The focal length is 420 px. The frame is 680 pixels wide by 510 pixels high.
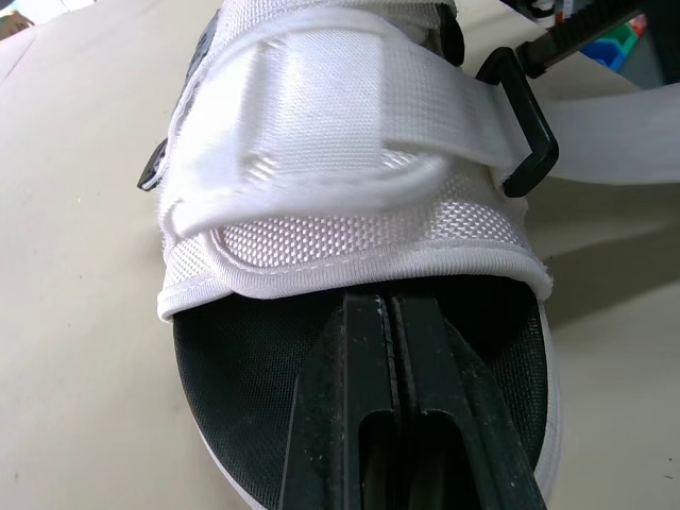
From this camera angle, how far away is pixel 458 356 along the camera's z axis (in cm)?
6.9

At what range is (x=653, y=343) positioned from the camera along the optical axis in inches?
4.11

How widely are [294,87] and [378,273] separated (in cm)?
4.6

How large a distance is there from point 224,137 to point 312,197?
27 millimetres

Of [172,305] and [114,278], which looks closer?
[172,305]

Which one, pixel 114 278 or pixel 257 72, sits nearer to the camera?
pixel 257 72

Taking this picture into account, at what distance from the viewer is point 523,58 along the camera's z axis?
0.134 meters

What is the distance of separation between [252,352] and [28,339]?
11.7 cm

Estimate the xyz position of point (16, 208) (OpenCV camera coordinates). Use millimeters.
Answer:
(-181, -26, 228)

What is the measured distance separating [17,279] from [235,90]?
16.1 cm

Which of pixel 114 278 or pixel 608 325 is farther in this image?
pixel 114 278

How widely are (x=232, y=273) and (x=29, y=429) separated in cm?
10.5

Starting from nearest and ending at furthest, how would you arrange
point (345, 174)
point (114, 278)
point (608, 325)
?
1. point (345, 174)
2. point (608, 325)
3. point (114, 278)

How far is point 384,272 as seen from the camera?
0.082 meters

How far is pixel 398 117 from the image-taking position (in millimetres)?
87

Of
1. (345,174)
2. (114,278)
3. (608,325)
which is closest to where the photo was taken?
(345,174)

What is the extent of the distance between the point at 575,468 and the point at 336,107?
92mm

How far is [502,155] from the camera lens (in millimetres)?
102

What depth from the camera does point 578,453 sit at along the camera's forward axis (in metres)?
0.090

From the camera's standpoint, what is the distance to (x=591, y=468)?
0.088 m

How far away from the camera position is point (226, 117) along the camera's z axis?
3.59 inches

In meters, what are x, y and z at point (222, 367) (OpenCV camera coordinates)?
(-0.030, 0.028, 0.103)

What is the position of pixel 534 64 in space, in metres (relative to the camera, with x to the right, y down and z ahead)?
(0.062, -0.062, 0.133)
